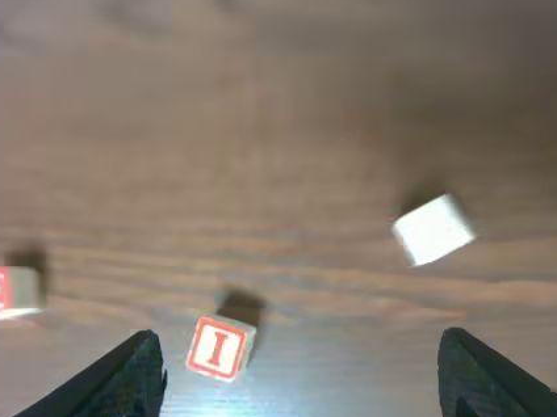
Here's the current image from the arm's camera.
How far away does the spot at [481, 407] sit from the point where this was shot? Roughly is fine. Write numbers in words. sixty-seven millimetres
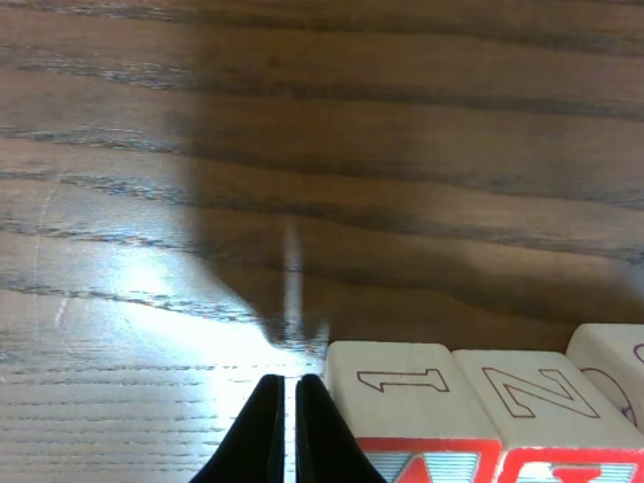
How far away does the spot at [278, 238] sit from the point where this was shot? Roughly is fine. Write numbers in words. ninety-five millimetres
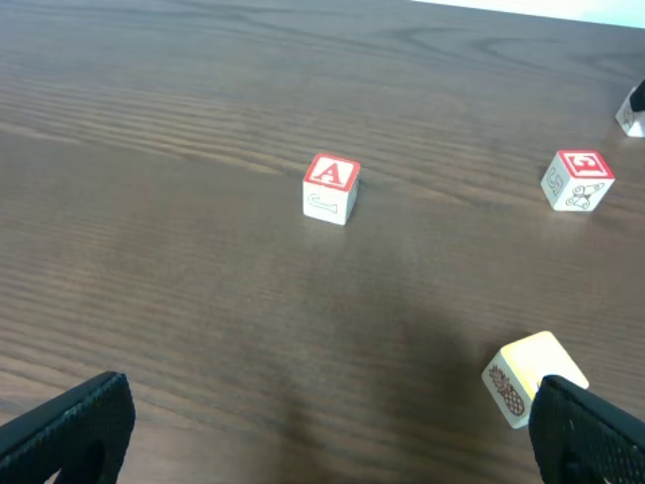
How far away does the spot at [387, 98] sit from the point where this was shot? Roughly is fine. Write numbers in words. three hundred eighty-eight millimetres
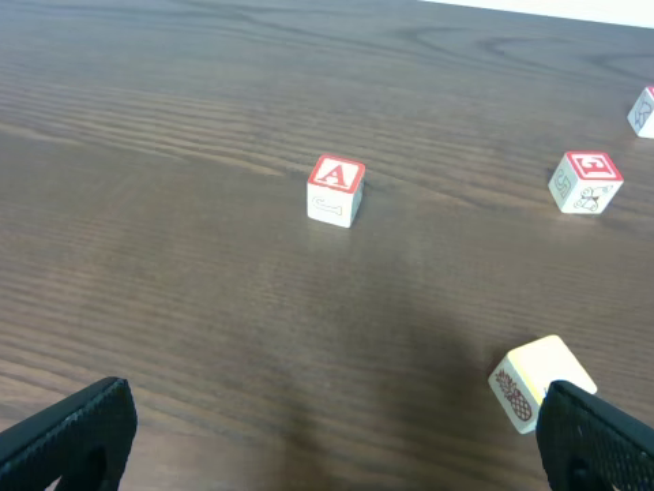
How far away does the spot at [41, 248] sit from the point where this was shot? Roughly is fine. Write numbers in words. two hundred seventy millimetres
